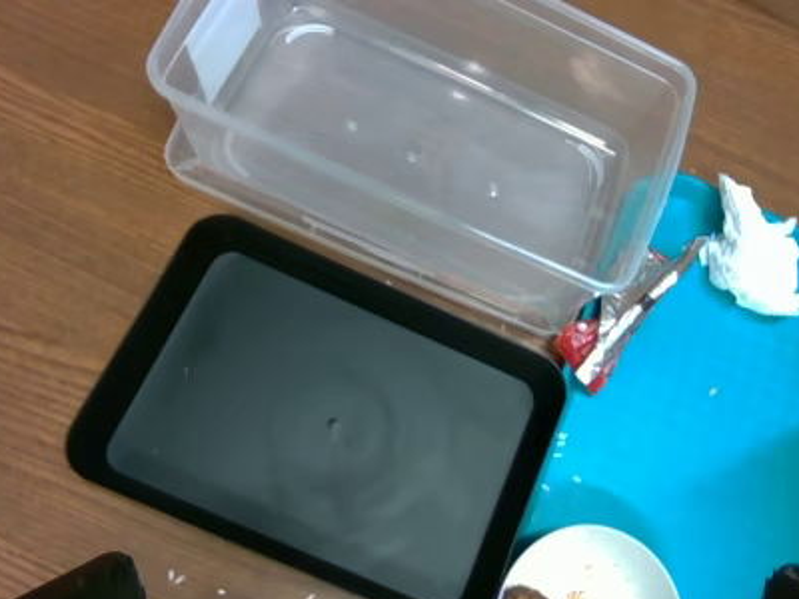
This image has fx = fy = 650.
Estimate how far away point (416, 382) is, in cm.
44.9
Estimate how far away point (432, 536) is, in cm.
42.7
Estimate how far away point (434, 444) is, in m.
0.441
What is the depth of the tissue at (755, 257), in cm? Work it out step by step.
True size ≈ 6.4 cm
Endpoints: (731, 293), (780, 222)
Apparent size = √((780 − 731)² + (293 − 222)²) = 86 px
Depth = focal length × true size / apparent size = 650 × 6.4 / 86 = 48.4 cm
